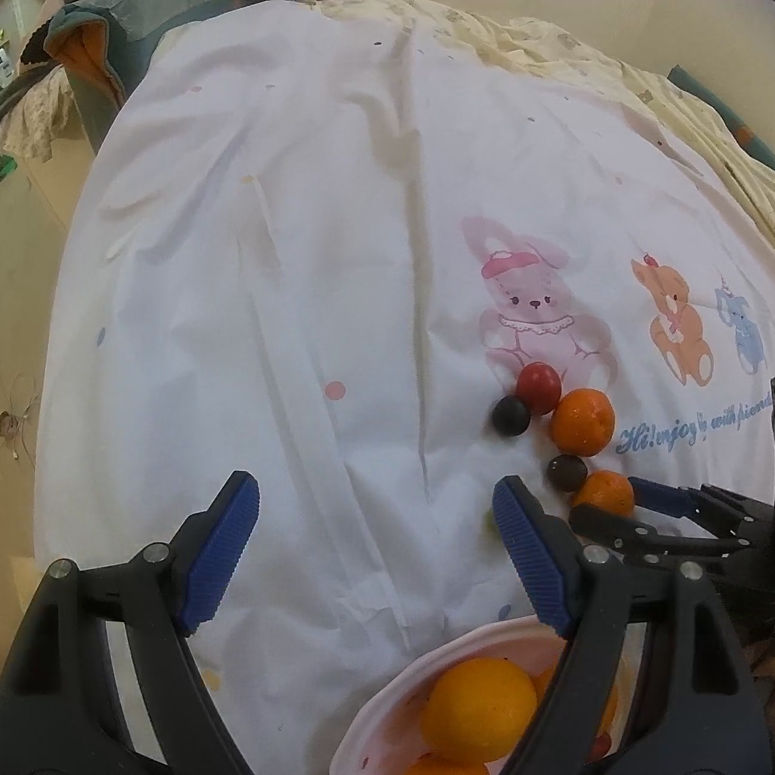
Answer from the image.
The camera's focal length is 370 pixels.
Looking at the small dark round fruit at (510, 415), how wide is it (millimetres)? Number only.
24

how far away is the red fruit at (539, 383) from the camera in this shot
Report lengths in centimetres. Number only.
21

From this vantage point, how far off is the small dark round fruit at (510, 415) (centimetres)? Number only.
21

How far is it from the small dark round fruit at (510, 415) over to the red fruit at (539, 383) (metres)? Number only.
0.03

